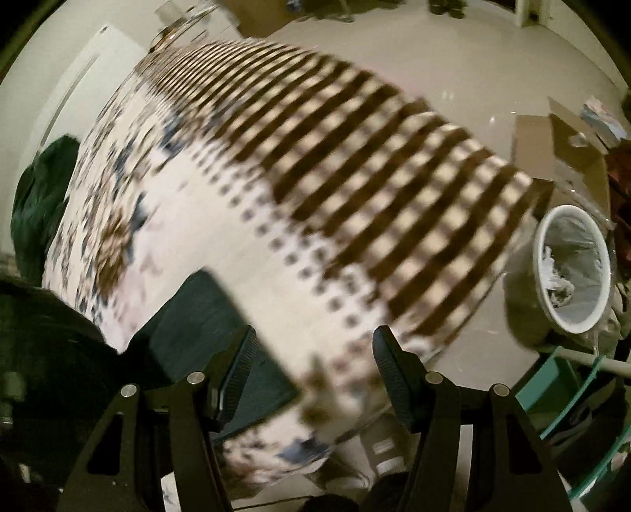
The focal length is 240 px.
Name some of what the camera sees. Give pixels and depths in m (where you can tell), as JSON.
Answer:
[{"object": "pants", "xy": [221, 339], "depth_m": 0.215}, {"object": "bed", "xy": [276, 205], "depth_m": 0.231}, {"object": "white waste bin", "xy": [572, 268]}]

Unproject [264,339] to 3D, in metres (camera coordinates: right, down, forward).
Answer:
(-0.048, 0.070, 0.221)

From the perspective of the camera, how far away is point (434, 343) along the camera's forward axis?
184 mm

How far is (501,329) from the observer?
0.320 m

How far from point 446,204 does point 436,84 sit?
0.592 feet

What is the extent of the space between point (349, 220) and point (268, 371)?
161 millimetres

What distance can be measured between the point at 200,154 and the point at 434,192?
27.7 cm

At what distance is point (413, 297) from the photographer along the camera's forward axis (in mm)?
192

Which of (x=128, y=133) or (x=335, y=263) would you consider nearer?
(x=335, y=263)

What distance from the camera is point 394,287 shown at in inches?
7.80

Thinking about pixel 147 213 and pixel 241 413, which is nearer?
pixel 241 413

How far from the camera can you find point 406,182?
205 millimetres

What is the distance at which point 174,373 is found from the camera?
0.718 feet

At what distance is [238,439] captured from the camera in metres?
0.216

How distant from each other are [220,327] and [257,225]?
107 mm

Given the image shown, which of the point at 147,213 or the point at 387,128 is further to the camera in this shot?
the point at 147,213

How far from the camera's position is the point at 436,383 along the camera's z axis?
6.9cm

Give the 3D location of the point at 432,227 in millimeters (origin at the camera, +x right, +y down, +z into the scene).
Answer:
(103, -34, 193)
